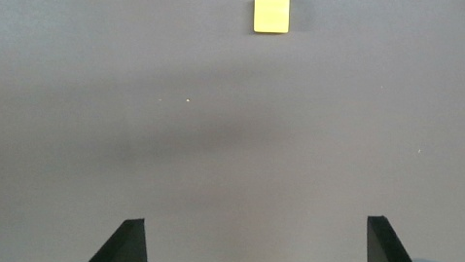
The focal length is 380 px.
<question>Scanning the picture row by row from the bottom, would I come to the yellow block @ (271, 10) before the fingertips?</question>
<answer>no</answer>
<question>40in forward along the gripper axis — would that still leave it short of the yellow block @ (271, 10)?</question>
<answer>no</answer>
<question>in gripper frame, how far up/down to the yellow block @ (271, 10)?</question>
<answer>up: 4.9in</answer>
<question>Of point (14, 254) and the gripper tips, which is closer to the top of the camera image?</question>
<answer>the gripper tips</answer>
